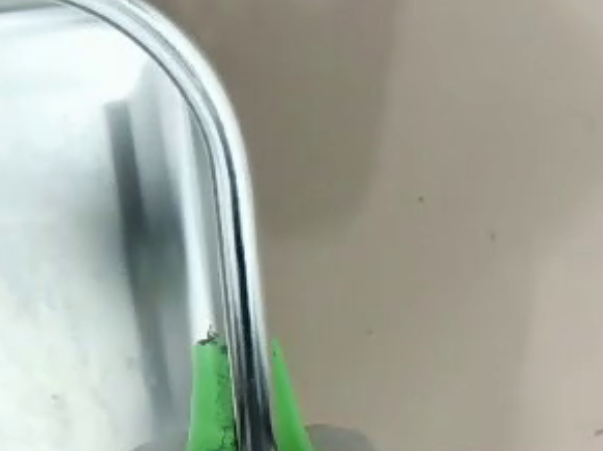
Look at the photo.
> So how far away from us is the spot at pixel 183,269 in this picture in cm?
15.5 centimetres
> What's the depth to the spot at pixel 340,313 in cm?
16.6 centimetres
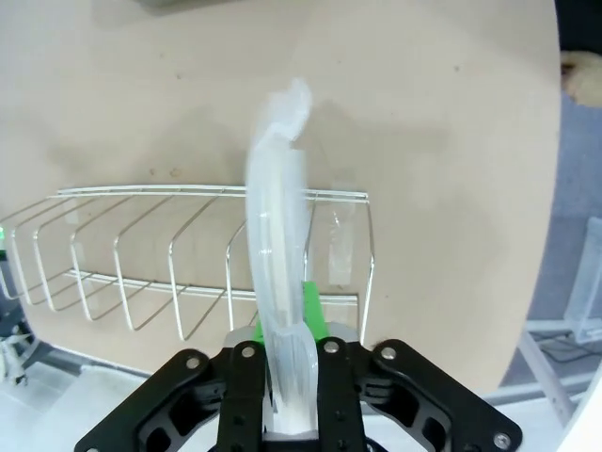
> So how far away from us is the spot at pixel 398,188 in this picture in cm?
24.7 centimetres
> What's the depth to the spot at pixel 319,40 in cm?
22.0 centimetres
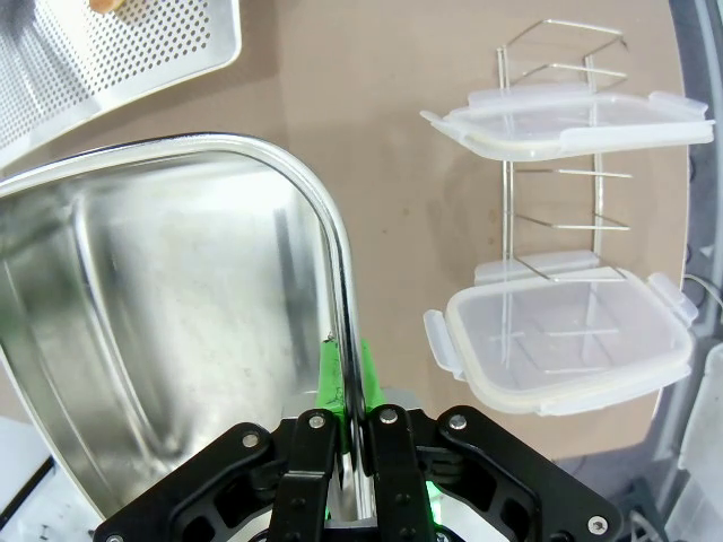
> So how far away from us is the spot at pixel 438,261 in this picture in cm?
37.4 centimetres
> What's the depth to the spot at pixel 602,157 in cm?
32.8 centimetres
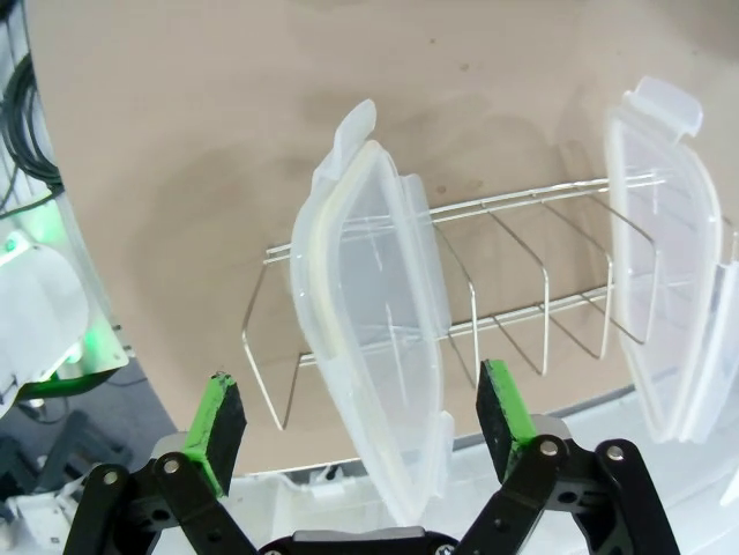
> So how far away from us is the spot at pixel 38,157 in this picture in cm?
35.1 centimetres
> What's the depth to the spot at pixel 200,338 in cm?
30.4 centimetres
